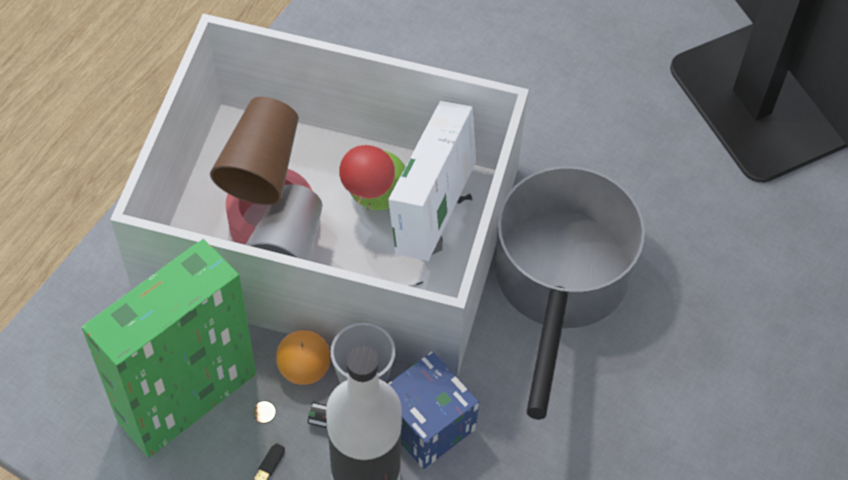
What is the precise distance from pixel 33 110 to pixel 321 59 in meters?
1.37

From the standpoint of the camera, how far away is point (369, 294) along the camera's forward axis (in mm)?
1627

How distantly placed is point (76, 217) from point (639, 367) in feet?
4.78

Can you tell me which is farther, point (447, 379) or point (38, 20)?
point (38, 20)

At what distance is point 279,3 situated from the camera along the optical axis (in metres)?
3.15

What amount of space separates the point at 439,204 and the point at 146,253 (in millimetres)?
336

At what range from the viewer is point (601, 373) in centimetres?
174.8

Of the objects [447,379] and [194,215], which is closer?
[447,379]

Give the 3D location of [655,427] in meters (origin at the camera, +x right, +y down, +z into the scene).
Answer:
(0.265, 0.214, 1.715)

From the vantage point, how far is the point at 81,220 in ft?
9.40

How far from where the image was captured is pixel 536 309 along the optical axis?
1755mm

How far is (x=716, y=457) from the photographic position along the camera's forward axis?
1.70 metres

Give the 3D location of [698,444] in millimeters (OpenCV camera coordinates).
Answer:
(312, 232, 1705)

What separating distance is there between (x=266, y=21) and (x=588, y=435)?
1.65m

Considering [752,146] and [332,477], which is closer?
[332,477]

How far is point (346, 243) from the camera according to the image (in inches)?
71.93

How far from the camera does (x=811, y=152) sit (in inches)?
74.89

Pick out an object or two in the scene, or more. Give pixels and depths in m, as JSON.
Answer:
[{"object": "box", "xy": [173, 347], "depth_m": 1.540}, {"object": "plug", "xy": [270, 462], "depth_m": 1.674}]
